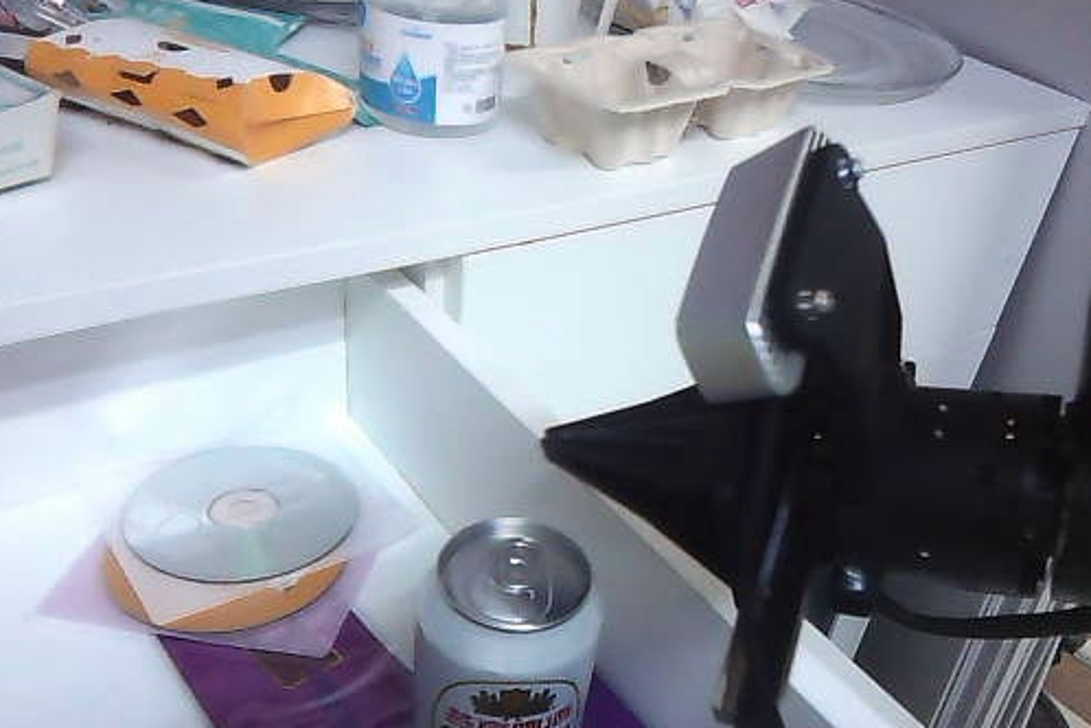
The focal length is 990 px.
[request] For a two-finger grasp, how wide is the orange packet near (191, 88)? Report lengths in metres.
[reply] 0.053
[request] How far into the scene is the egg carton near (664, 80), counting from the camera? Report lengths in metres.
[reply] 0.615
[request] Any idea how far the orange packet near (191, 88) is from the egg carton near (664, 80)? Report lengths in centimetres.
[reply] 27.6
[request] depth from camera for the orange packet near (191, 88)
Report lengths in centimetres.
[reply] 50.6
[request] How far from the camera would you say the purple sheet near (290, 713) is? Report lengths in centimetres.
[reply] 43.5
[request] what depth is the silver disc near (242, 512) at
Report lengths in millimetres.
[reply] 540
